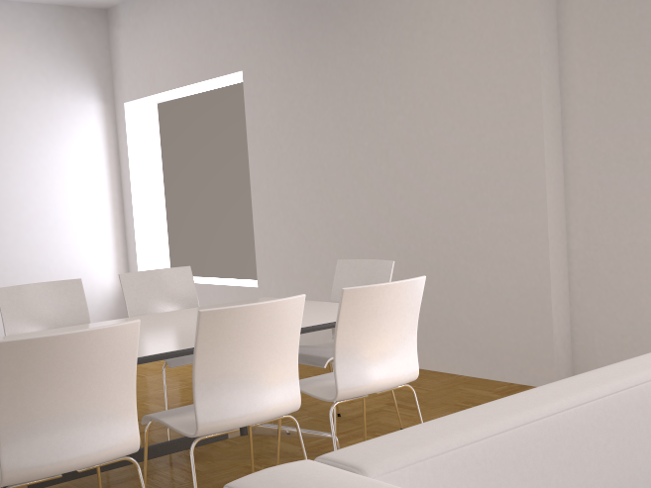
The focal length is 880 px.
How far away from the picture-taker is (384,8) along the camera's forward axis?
636 centimetres

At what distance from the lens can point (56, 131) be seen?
9.40m

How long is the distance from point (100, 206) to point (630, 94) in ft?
20.6

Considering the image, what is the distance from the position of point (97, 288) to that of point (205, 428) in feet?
22.4

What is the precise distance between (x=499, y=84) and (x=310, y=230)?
225 centimetres

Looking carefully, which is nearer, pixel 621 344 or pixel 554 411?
pixel 554 411

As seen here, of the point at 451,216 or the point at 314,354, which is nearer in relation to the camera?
the point at 314,354

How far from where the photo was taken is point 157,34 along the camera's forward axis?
29.4ft

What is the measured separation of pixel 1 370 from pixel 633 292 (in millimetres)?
3756

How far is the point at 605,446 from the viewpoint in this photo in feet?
5.85

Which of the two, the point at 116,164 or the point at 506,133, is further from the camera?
the point at 116,164

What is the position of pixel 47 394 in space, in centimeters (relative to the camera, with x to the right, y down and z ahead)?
(-88, 48, 279)

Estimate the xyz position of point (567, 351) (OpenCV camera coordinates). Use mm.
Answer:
(1532, 684, 5524)

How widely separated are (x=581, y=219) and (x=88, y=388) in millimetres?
3523

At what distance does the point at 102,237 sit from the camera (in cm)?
972

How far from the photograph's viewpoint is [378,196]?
6581mm

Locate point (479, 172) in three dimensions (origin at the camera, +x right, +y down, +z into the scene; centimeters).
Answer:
(101, -47, 579)

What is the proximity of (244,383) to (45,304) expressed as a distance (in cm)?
198

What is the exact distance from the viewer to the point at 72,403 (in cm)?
285

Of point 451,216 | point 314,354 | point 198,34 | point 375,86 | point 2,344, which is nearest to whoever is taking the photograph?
point 2,344

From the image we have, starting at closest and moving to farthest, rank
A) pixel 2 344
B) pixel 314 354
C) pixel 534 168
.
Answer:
pixel 2 344, pixel 314 354, pixel 534 168

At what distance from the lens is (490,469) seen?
5.15ft

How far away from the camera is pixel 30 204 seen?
9220 mm
